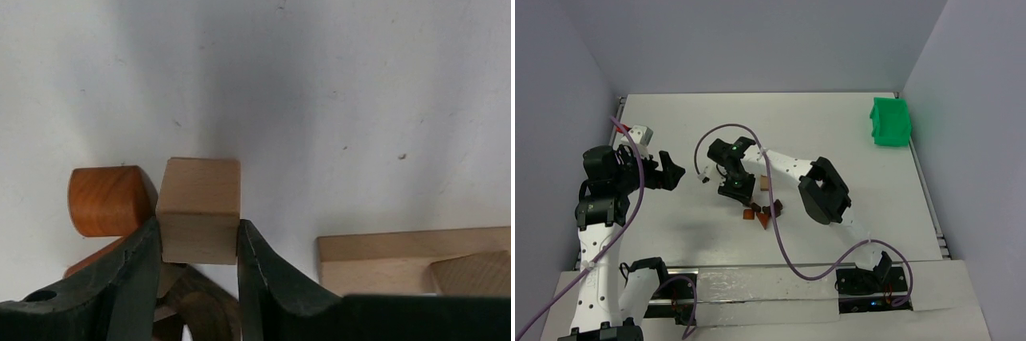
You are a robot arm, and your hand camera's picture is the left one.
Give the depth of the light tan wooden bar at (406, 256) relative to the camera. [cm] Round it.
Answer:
Looks like 16 cm.
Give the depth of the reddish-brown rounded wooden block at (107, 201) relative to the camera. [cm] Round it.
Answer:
Looks like 15 cm.
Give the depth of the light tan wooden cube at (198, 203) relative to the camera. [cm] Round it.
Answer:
Looks like 13 cm.
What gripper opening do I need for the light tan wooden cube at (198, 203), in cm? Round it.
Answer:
About 3 cm, judging by the image.
